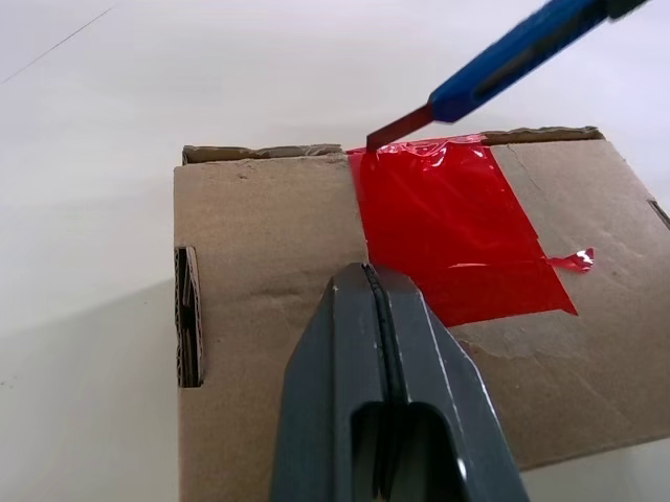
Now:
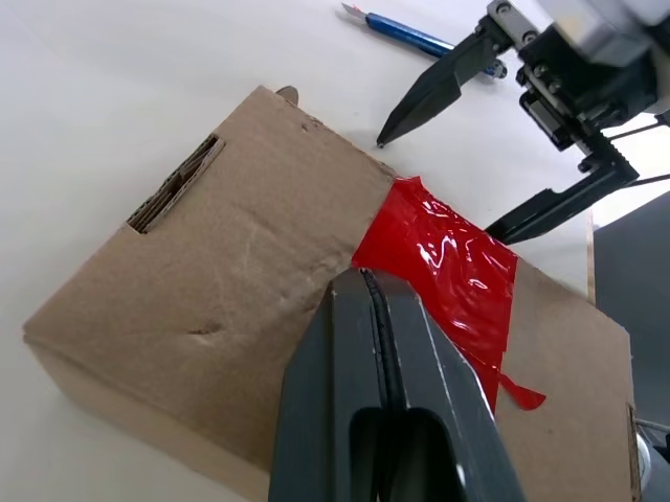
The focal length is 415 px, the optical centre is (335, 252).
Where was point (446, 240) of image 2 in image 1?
moved
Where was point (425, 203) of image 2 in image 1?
moved
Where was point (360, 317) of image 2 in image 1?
on the gripper
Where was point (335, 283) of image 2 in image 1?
on the gripper
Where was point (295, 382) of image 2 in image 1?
on the gripper
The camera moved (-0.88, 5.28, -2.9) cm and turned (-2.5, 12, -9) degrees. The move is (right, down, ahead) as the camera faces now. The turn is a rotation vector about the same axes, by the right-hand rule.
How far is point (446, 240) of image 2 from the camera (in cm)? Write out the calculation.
Same point in image 1: it moved, so can't triangulate
Depth ≈ 12.6 cm
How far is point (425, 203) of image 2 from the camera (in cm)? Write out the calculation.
Same point in image 1: it moved, so can't triangulate
Depth ≈ 13.0 cm
